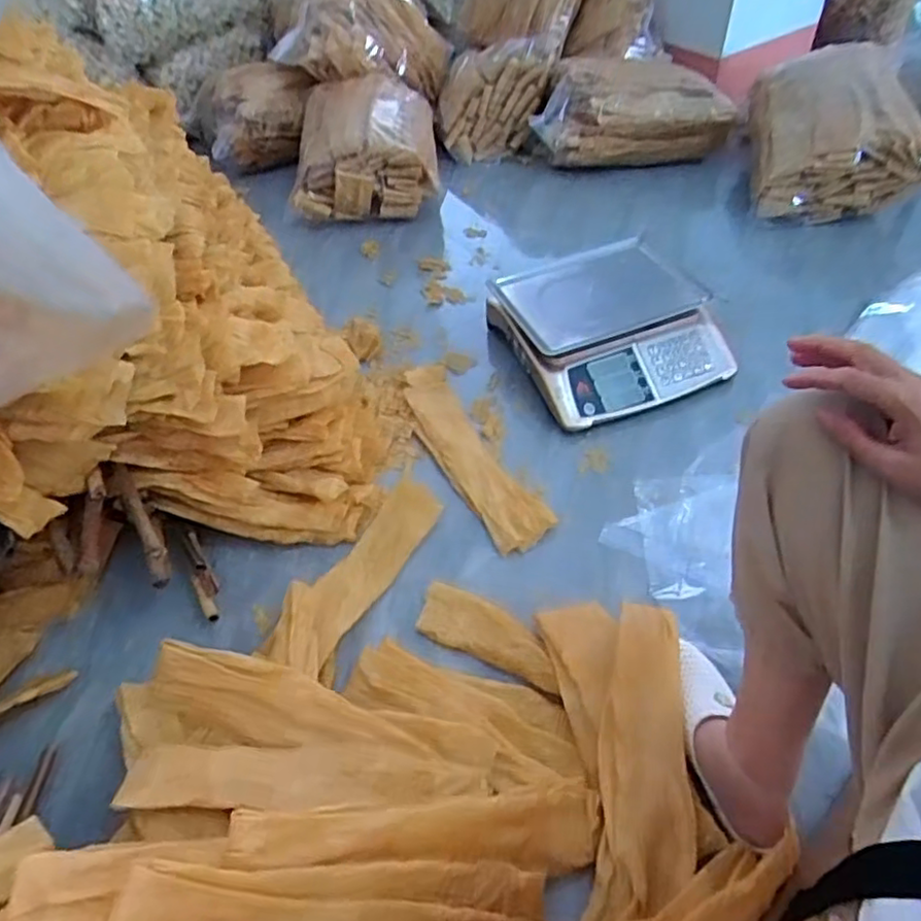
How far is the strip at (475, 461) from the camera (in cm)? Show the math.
Opposite edges: (404, 373), (535, 544)
Actual size ≈ 33.6 cm
Apparent size = √((535 - 404)² + (544 - 373)²) = 215 px
Focal length ≈ 670 px
Distance = focal length × actual size / apparent size = 670 × 33.6 / 215 = 104.7 cm
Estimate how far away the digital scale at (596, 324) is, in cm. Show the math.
Opposite edges: (516, 357), (708, 296)
Actual size ≈ 34.8 cm
Apparent size = √((708 - 516)² + (357 - 296)²) = 201 px
Distance = focal length × actual size / apparent size = 670 × 34.8 / 201 = 116.0 cm
